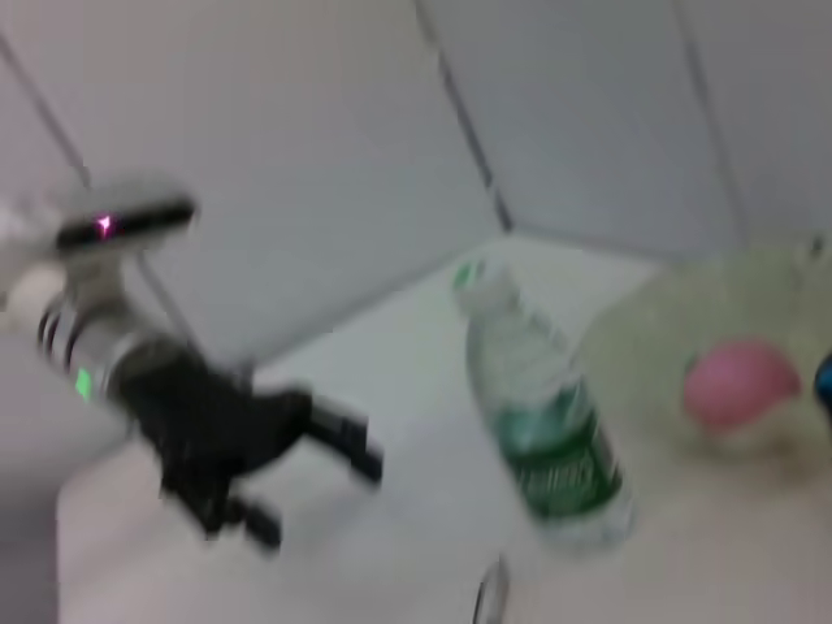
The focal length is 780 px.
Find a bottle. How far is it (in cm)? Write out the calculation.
Pixel: (533, 397)
Edges: (473, 262), (599, 545)
Apparent span = √((599 − 473)² + (545 − 262)²) = 310 px
Actual span ≈ 17.4 cm
Depth = focal length × actual span / apparent span = 780 × 17.4 / 310 = 43.8 cm
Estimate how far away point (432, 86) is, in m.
0.931
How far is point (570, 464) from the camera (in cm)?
41.3
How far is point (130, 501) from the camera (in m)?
0.738
